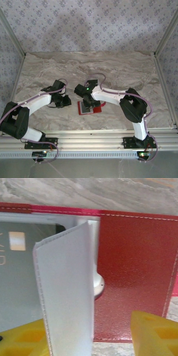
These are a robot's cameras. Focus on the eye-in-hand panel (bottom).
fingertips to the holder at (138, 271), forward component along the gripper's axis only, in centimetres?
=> 3.0 cm
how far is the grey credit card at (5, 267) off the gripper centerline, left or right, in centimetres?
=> 5.8 cm left
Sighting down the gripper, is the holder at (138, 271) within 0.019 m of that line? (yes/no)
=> no
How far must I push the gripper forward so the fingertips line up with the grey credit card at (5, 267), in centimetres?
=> 1.5 cm
